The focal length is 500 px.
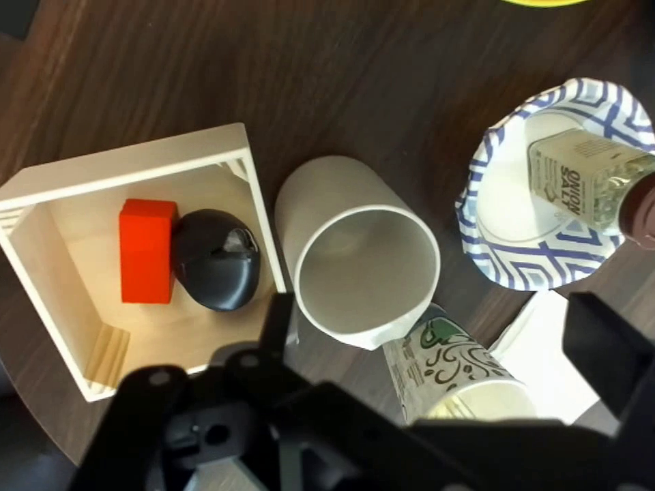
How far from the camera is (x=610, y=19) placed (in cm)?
32.7

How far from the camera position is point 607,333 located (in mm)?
131

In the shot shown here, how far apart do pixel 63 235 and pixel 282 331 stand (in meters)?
0.237

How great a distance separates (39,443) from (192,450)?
0.989m

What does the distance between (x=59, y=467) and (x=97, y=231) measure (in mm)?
804

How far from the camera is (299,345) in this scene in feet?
1.305

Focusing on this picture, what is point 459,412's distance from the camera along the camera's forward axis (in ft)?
0.969

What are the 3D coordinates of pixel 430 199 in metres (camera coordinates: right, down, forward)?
(0.075, -0.033, 0.361)

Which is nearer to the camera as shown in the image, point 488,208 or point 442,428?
point 442,428

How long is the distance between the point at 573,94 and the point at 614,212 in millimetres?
75

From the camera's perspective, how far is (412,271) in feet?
0.933

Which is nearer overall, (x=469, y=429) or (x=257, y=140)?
(x=469, y=429)

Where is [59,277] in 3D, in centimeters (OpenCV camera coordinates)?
(-15.6, 1.9, 29.6)

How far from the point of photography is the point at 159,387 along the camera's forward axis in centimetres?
10.5

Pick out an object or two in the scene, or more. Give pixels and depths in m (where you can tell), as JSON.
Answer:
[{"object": "paper cup", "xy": [444, 355], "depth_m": 0.327}, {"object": "jar", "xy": [580, 178], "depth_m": 0.303}, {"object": "bowl", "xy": [485, 197]}, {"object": "mug", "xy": [342, 184], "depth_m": 0.274}, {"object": "wooden box", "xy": [117, 171], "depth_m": 0.257}, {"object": "red block", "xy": [145, 252], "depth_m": 0.296}]

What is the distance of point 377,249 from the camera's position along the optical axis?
0.330 metres

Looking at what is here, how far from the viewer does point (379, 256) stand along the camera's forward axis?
1.063ft

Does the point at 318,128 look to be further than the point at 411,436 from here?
Yes
